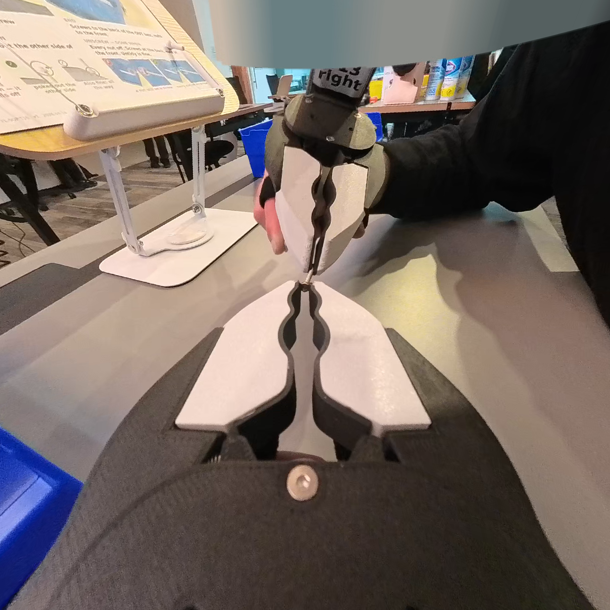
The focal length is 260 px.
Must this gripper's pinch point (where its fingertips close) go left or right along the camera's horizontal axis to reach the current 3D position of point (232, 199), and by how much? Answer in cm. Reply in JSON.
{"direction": "left", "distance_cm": 15.6}

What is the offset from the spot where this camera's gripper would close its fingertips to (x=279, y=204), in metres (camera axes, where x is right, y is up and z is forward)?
(-0.016, 0.056, 0.025)

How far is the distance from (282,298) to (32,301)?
0.401 metres

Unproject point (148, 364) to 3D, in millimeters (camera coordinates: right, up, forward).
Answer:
(-144, -55, 236)

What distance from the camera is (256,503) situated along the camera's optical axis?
0.046 metres

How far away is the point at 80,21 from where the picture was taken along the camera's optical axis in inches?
10.76

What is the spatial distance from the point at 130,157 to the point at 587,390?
19.829ft

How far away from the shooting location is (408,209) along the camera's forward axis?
0.350 m

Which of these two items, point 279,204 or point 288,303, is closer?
point 288,303

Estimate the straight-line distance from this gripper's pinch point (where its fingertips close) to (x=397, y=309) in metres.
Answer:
0.155

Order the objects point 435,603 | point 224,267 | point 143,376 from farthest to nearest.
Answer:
point 224,267
point 143,376
point 435,603

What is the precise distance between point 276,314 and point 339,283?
0.211 m

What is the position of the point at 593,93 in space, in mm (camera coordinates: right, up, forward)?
(249, 183, 221)

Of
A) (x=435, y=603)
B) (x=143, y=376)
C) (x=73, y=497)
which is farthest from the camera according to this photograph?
(x=143, y=376)

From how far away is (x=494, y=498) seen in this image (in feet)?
0.165

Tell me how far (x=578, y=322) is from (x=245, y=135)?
0.659m

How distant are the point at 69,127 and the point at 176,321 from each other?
0.192 metres

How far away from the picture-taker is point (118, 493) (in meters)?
0.051

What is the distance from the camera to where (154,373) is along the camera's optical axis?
22.8 centimetres

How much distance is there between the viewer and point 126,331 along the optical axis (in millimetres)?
271

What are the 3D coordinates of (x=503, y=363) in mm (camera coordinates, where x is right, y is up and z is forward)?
(162, -48, 208)

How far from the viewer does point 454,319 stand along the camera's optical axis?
0.247m

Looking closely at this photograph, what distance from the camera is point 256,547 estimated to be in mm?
41

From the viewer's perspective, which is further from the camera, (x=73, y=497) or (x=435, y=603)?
(x=73, y=497)

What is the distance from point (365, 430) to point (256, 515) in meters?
0.030

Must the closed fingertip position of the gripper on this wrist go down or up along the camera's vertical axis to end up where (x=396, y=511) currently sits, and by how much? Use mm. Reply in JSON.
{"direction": "down", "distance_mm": 47}

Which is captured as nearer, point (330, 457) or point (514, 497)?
point (514, 497)
